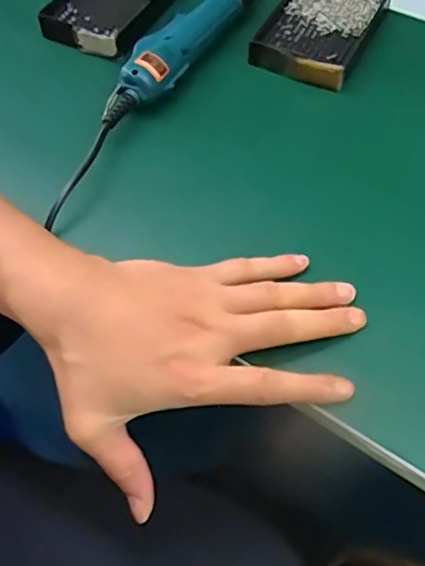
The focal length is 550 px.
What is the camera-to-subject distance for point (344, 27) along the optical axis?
507 millimetres

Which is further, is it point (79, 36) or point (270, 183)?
point (270, 183)

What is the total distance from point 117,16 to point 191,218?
0.727 feet

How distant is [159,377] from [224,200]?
1.098ft

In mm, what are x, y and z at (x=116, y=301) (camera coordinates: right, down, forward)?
(-57, 11, 328)

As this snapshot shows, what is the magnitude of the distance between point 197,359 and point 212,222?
0.319 metres

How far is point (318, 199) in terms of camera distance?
549mm

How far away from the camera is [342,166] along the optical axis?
1.728 feet

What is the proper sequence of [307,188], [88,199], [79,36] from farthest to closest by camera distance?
[88,199]
[307,188]
[79,36]

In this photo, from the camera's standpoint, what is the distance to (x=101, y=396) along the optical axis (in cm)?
31.2

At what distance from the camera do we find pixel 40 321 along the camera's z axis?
32.1cm

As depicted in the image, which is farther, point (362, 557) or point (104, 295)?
point (362, 557)

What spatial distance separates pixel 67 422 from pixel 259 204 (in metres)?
0.342

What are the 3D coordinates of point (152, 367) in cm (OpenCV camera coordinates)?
(-3.3, 4.7, 30.9)

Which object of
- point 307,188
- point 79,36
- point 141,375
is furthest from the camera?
point 307,188

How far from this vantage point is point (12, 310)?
325 mm

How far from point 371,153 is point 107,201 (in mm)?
309

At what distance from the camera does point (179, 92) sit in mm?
470

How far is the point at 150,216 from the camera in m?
0.642

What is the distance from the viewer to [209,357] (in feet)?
1.048

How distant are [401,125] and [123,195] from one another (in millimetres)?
318

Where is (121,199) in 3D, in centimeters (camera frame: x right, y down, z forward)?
(-10.8, -9.8, 65.1)

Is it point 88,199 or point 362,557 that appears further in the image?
point 88,199
